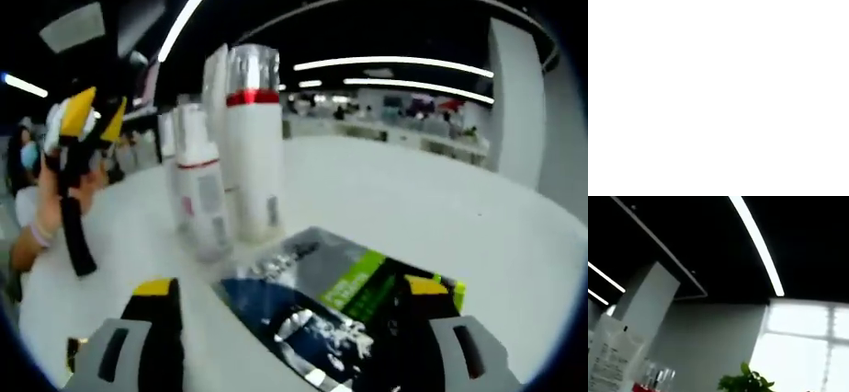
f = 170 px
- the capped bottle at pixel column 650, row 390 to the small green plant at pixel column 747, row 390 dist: 0.85 m.
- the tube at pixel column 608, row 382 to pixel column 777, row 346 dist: 2.67 m.
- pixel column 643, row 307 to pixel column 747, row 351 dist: 1.91 m.
